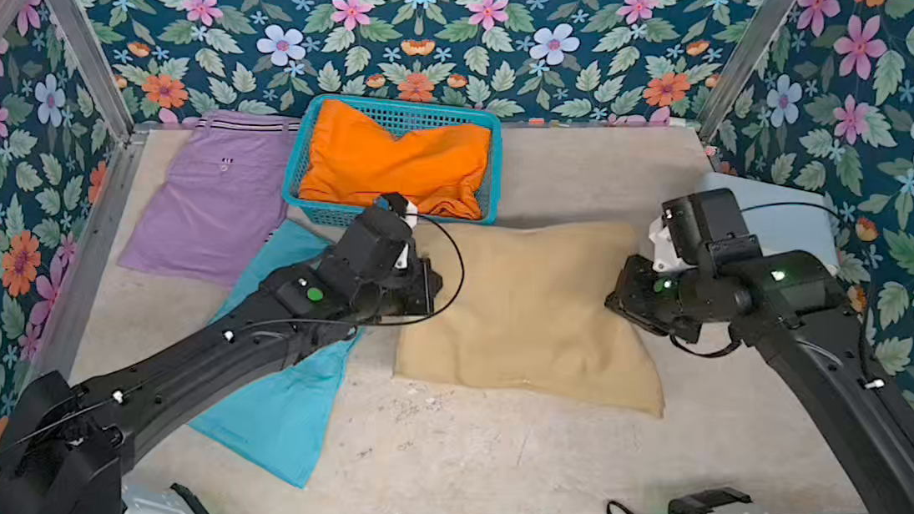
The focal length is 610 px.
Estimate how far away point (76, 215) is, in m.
1.114
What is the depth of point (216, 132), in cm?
119.3
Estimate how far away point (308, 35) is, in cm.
111.3
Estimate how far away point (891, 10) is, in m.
0.826
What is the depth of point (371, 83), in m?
1.189
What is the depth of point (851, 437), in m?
0.447
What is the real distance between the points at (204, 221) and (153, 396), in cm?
63.4
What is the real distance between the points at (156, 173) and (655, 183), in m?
0.937
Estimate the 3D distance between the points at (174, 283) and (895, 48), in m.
1.118
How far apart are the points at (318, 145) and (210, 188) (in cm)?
21.5
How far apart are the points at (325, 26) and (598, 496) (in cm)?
84.3
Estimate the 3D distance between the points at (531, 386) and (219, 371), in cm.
43.3
